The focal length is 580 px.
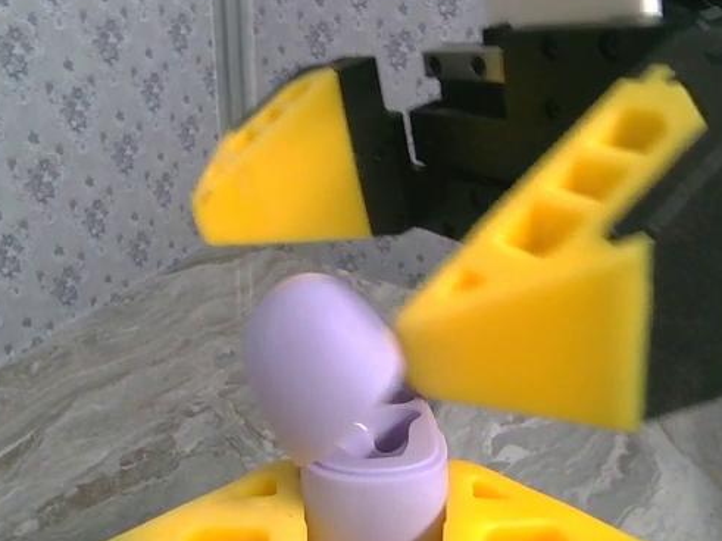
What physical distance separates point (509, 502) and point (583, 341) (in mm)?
27

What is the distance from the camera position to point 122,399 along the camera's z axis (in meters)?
0.562

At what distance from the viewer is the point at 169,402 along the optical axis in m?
0.565

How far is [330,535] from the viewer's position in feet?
0.231

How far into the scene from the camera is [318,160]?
0.179 meters

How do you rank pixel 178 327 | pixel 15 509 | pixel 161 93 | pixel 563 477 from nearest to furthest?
pixel 15 509
pixel 563 477
pixel 178 327
pixel 161 93

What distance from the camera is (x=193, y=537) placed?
0.067 m

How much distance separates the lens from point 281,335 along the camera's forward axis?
70 mm

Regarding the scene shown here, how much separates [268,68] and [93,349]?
45.9cm

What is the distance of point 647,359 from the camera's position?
0.289 ft

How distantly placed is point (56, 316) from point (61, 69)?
11.01 inches

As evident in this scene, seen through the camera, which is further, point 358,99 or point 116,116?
point 116,116

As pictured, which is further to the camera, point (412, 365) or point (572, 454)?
point (572, 454)

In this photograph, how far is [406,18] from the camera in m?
0.727

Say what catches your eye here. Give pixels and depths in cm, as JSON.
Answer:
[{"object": "lavender pill-shaped plastic charging case", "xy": [372, 512], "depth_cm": 6.8}]

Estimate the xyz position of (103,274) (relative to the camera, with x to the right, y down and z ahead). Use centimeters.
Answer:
(-32.8, 0.5, 72.9)

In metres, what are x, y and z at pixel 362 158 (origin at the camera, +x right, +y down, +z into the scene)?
(0.000, -0.035, 0.182)

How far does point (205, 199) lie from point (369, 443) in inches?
4.72
